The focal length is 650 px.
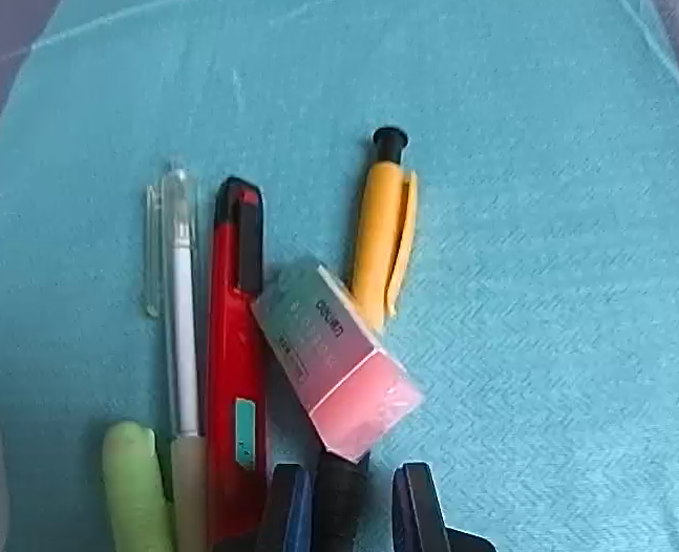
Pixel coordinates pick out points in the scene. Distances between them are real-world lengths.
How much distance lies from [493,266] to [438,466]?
0.165 feet

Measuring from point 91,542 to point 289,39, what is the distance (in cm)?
16.9

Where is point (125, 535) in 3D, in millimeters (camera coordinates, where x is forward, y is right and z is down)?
(127, -47, 56)

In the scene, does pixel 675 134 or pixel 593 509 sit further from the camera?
pixel 675 134

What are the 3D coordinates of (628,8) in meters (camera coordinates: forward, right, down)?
(0.188, 0.095, -0.091)

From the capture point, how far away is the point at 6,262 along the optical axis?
19.2cm

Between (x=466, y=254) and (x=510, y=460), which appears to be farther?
(x=466, y=254)

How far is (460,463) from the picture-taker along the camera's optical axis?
0.13 metres

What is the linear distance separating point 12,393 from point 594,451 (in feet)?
0.50

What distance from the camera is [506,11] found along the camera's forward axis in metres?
0.20

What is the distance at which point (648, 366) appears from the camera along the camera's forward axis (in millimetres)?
131

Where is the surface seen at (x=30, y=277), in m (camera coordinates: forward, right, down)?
(0.185, -0.096, -0.001)

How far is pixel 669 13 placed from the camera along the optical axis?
18.4 cm

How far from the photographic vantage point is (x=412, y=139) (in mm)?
178

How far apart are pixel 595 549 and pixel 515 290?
0.204 feet

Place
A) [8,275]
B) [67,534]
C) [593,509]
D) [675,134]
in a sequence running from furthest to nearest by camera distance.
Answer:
[8,275] → [675,134] → [67,534] → [593,509]

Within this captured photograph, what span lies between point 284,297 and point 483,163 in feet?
0.21

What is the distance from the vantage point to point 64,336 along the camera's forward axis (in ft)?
0.56

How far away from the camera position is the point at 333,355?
5.05 inches

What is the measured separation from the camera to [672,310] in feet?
0.45

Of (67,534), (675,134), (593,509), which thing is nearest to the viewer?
(593,509)

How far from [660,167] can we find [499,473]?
92mm

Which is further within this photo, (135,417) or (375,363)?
(135,417)
